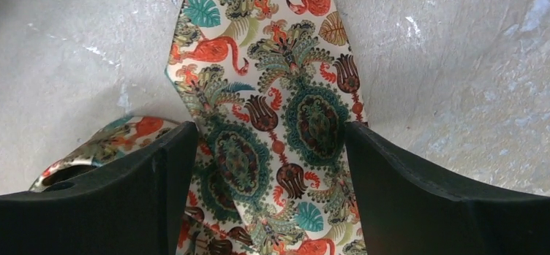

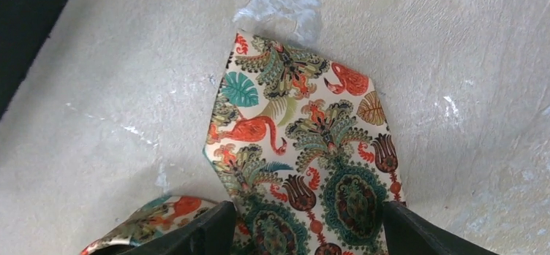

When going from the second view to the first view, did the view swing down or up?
Down.
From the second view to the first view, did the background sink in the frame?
No.
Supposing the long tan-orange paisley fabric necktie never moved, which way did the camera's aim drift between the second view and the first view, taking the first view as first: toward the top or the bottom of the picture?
The top.
